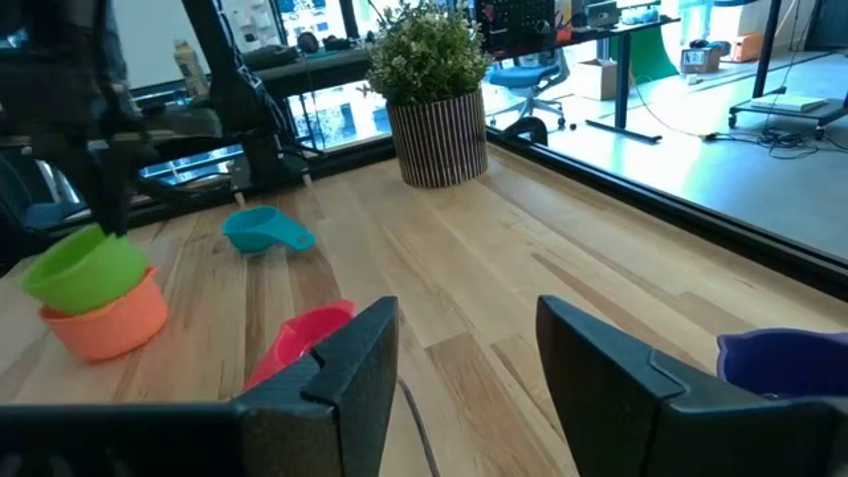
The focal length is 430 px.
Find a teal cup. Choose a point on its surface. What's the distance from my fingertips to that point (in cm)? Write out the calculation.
Where the fingertips would meet: at (473, 313), depth ≈ 10.9 cm
Teal cup: at (265, 232), depth ≈ 48.3 cm
Ahead = object depth − fingertip depth = 48.3 − 10.9 = 37.4 cm
Right of the fingertips ≈ -19.9 cm
Down from the fingertips ≈ -2.8 cm
Straight-line distance = √(ahead² + right² + down²) = √(37.4² + (-19.9)² + (-2.8)²) = 42.5 cm
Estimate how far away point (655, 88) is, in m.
4.035
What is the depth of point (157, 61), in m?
2.528
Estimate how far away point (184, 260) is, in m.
0.521
